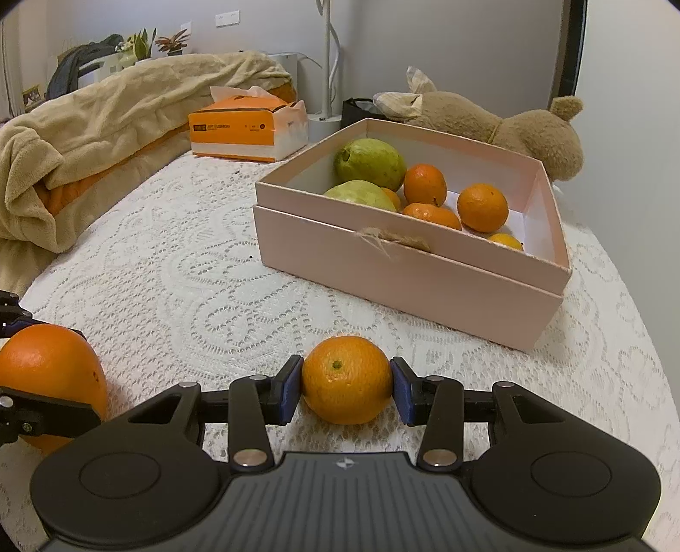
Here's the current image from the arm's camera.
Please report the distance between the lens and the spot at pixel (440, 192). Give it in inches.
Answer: 10.8
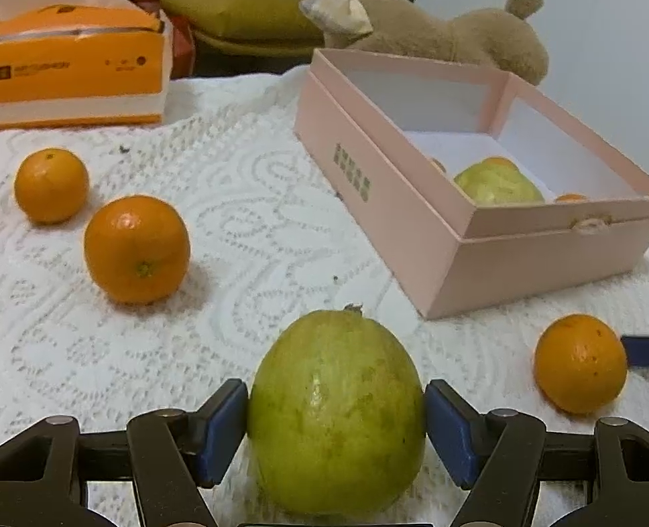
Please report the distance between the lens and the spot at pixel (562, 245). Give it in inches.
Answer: 9.9
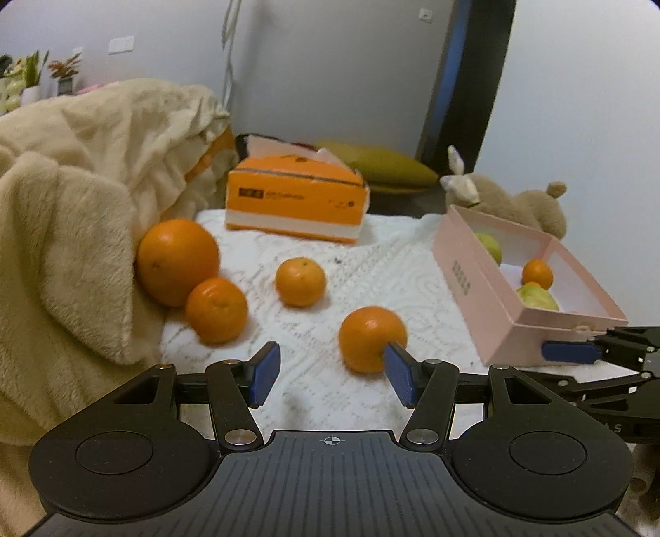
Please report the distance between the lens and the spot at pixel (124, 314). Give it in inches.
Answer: 4.5
